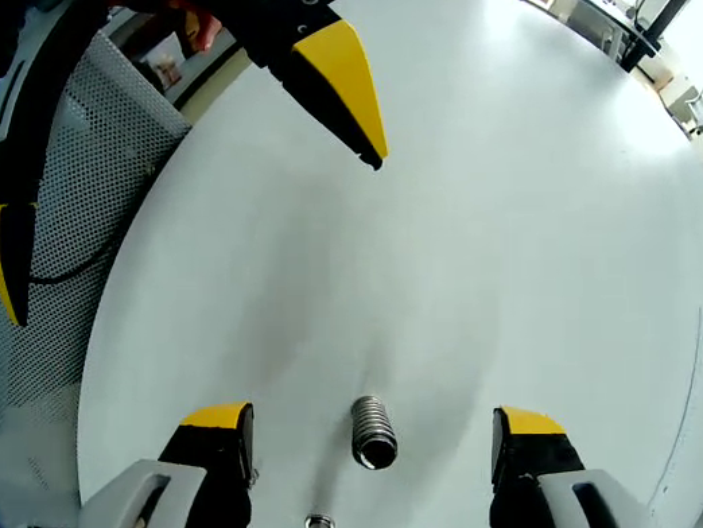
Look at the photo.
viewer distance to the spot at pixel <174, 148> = 0.184 m
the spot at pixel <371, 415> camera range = 0.105 m
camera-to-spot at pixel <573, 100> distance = 0.198 m
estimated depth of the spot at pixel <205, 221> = 0.158 m
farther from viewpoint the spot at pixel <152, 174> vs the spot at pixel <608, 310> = The spot at pixel <152, 174>
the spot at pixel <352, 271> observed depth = 0.151 m
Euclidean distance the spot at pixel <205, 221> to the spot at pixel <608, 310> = 0.284 m
